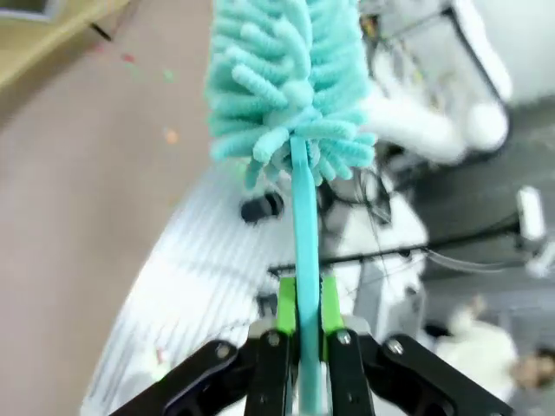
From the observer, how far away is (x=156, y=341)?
2.115 ft

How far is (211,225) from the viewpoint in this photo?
819 millimetres

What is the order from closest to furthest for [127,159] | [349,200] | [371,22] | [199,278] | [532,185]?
[127,159]
[199,278]
[349,200]
[371,22]
[532,185]

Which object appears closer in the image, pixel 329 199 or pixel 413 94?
pixel 329 199

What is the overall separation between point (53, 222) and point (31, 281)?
0.108 metres

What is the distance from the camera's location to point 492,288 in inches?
76.75

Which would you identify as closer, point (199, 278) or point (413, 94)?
point (199, 278)

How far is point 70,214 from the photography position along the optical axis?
0.464 m

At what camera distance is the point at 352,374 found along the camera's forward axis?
8.3 cm

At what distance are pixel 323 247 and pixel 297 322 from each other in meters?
0.948

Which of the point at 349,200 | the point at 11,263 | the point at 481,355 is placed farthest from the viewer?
the point at 481,355

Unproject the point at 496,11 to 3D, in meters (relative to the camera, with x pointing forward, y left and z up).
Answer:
(2.151, -2.211, 2.036)

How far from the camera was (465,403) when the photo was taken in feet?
0.215

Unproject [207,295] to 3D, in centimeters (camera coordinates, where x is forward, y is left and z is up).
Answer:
(76.5, 17.9, -21.0)

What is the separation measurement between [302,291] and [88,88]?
62.6 cm

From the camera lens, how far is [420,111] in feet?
2.109

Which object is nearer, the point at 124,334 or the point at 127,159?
the point at 127,159

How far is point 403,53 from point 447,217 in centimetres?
166.1

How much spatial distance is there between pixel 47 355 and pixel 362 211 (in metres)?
1.045

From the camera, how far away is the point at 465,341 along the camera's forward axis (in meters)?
1.335

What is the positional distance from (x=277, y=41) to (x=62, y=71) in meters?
0.612

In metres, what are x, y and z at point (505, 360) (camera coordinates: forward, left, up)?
(1.134, -1.112, -0.726)

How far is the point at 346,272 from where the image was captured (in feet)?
3.208
